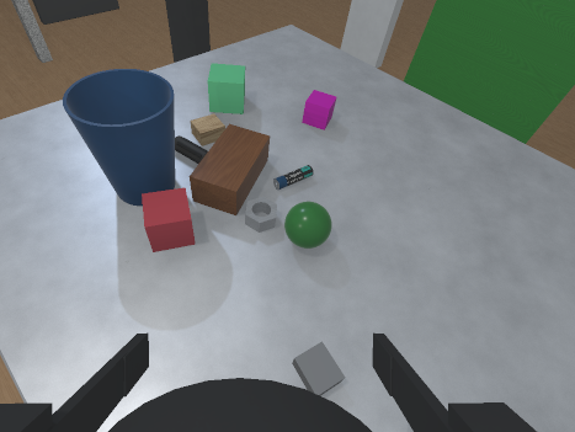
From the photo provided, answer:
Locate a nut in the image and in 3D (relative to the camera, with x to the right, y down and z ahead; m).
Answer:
[264,208], at (-0.026, -0.008, 0.371)

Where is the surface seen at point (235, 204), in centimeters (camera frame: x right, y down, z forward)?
(-5.5, -1.1, 35.5)

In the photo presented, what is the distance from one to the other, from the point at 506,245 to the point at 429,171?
0.127 m

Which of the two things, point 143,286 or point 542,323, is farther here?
point 542,323

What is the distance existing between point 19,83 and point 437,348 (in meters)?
2.535

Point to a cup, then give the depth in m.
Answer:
(127, 145), 0.286 m

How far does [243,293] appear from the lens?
1.026ft

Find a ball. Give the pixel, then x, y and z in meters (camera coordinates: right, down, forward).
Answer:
(308, 224), at (0.019, 0.008, 0.319)

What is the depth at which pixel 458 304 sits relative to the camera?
1.094 ft

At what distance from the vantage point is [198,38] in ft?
5.054

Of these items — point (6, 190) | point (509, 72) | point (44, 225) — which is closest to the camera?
point (44, 225)

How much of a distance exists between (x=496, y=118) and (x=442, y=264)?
1238 millimetres

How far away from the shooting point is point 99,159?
0.306 m

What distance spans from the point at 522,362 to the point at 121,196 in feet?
1.354

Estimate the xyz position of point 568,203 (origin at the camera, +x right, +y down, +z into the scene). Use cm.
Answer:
(35.8, -1.6, 44.6)

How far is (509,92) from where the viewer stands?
125.9cm

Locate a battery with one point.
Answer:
(293, 177)

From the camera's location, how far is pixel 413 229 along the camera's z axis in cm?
38.7

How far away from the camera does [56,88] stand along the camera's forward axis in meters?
1.953

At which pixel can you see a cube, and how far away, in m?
(168, 219), 0.305 m

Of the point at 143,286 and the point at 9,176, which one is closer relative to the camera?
the point at 143,286

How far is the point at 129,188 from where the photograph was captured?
335 millimetres

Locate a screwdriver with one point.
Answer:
[190, 149]
